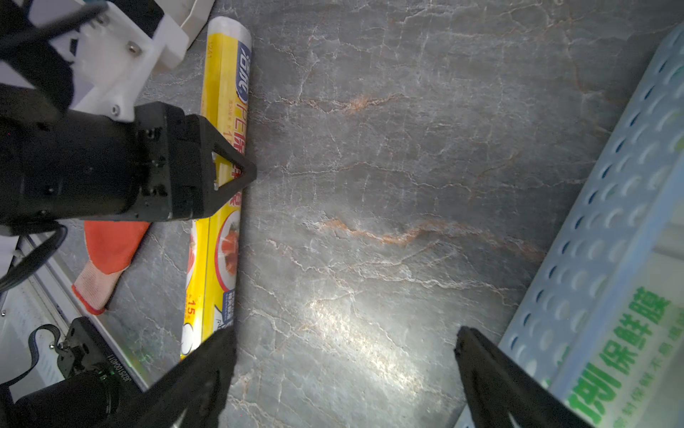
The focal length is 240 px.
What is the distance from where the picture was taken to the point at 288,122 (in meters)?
0.231

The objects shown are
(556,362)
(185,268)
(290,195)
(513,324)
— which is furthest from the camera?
(185,268)

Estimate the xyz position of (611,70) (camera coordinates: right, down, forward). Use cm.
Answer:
(17.1, -8.2, 15.1)

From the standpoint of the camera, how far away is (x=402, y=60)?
198 millimetres

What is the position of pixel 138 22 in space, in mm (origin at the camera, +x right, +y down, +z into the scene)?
(-124, -105, 145)

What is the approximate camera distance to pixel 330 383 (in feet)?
0.640

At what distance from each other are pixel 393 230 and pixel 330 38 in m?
0.176

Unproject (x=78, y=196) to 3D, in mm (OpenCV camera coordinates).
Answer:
(-125, -5, 113)

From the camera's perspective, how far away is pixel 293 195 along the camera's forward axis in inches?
8.72

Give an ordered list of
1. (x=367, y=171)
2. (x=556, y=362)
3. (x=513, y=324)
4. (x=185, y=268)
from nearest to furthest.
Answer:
(x=556, y=362) < (x=513, y=324) < (x=367, y=171) < (x=185, y=268)

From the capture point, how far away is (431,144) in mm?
185

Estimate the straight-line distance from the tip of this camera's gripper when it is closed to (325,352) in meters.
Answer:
0.120

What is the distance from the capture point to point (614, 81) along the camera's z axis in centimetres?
15.0

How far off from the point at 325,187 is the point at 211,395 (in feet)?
0.501

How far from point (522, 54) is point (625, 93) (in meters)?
0.063

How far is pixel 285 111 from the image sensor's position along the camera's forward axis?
0.766 feet

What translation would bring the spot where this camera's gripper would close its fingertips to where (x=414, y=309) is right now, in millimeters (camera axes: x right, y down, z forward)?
(53, 19, 83)

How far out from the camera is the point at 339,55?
219 millimetres

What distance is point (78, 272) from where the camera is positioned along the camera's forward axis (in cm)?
33.1

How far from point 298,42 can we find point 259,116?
76 millimetres

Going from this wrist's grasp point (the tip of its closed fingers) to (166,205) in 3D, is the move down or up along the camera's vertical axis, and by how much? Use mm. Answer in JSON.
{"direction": "up", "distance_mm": 52}

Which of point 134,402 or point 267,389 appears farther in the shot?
point 267,389

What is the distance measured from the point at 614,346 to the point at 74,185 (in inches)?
9.90

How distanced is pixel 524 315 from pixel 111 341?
1.423 feet

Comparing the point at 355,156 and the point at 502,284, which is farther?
the point at 355,156

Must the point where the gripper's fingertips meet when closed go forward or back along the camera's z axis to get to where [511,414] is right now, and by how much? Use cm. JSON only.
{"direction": "back", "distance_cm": 2.7}

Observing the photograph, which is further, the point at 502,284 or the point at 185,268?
the point at 185,268
